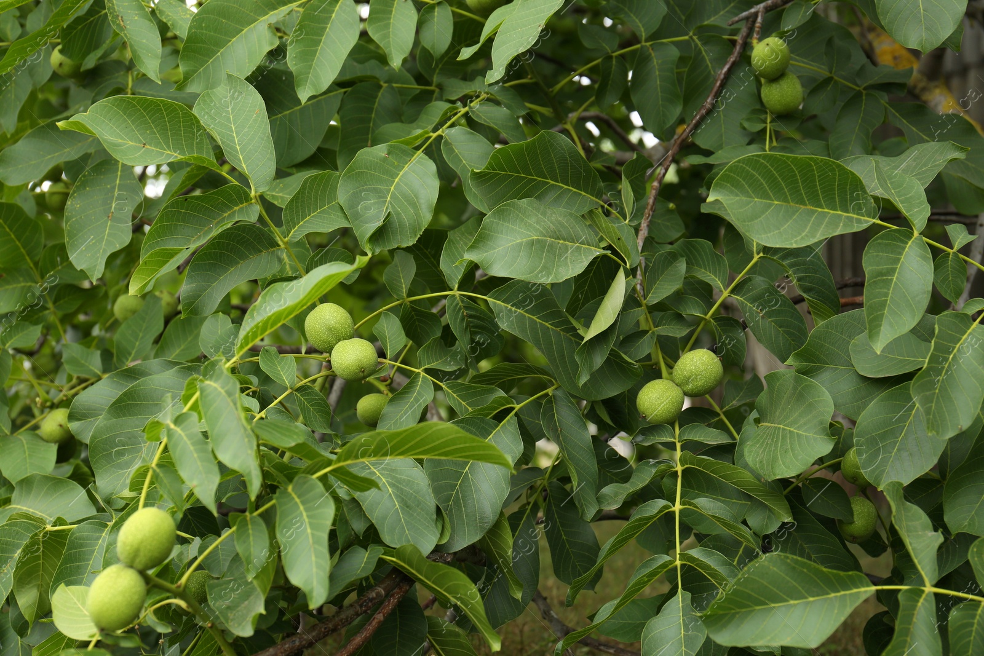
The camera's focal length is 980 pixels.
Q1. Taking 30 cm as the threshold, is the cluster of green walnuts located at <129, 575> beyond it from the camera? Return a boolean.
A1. True

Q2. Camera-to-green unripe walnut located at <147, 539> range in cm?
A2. 63.7

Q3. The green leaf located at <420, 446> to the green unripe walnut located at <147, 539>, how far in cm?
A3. 18.9

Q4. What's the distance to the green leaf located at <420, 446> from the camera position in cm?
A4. 69.2

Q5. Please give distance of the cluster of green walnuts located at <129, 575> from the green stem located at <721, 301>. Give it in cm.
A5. 54.1

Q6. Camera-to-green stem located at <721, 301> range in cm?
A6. 89.0

